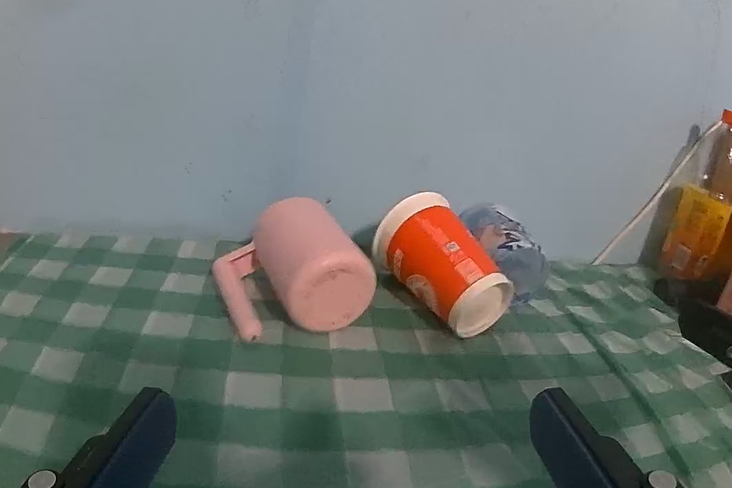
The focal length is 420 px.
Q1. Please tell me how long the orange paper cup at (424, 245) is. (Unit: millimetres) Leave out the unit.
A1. 132

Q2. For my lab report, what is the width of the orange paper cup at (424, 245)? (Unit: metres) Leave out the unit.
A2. 0.069

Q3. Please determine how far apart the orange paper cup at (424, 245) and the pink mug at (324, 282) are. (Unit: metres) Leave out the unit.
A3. 0.096

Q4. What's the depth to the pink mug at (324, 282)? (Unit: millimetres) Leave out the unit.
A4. 299

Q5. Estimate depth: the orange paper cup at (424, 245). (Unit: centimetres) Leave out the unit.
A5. 34.6

